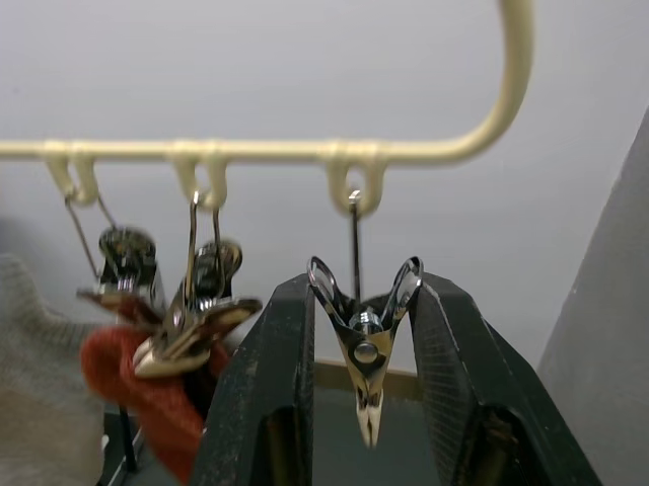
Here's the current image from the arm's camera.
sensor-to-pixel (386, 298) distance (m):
0.10
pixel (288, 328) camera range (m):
0.08
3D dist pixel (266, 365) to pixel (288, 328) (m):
0.01
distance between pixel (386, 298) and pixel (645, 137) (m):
0.75
